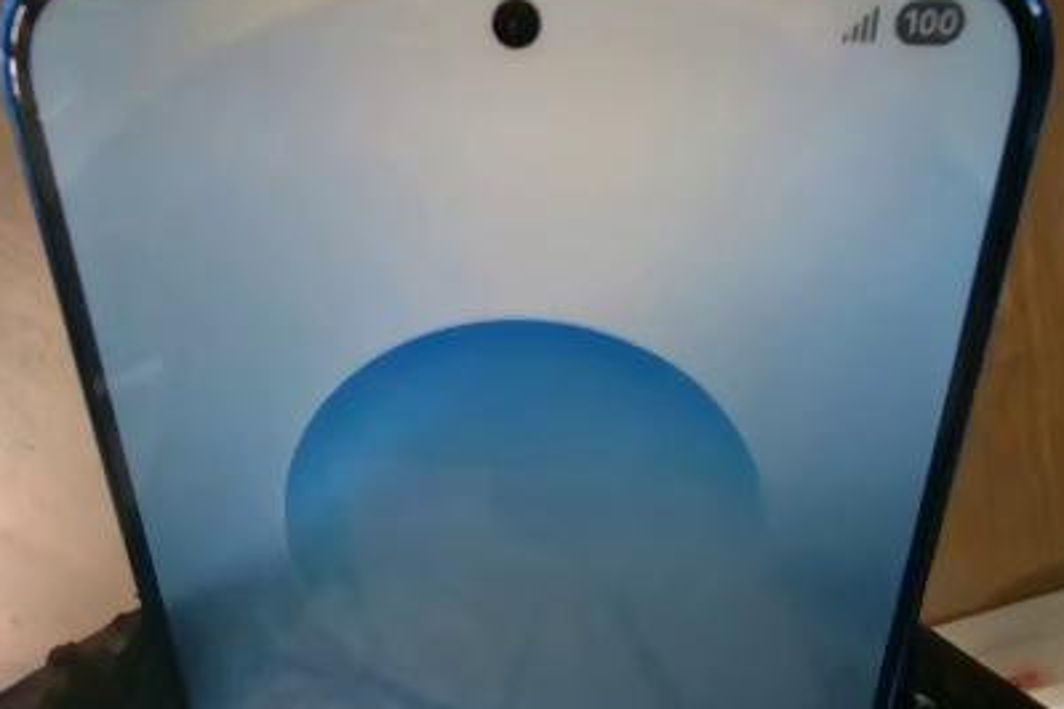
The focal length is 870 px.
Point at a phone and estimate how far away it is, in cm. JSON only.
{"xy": [526, 219], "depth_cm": 6.6}
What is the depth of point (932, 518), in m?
0.077
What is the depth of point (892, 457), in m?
0.074
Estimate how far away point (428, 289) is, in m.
0.069
